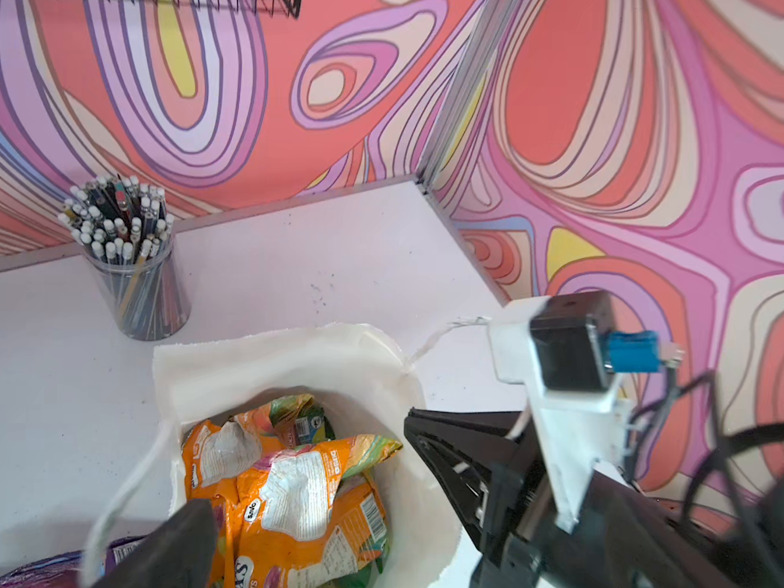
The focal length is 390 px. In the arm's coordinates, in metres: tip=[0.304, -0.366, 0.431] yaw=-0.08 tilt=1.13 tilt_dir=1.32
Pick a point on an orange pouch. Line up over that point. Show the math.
Orange pouch: pixel (300, 538)
Going straight down, the gripper lands at: (283, 582)
Offset right in the image ≈ 0.006 m
Offset up in the image ≈ 0.024 m
Image right, in the arm's axes = (cos(yaw), sin(yaw)) = (cos(-0.08), sin(-0.08)) = (0.997, -0.080)
Image up, in the arm's axes = (-sin(yaw), cos(yaw)) = (0.080, 0.997)
Move = offset right × image right + offset up × image up = 0.006 × (0.997, -0.080) + 0.024 × (0.080, 0.997) = (0.008, 0.023) m
New position = tip + move = (0.304, -0.366) + (0.008, 0.023) = (0.312, -0.343) m
Distance to move = √(0.008² + 0.023²) = 0.024 m
Lined up to begin with (within 0.02 m)? 0.024 ≥ 0.02, so no
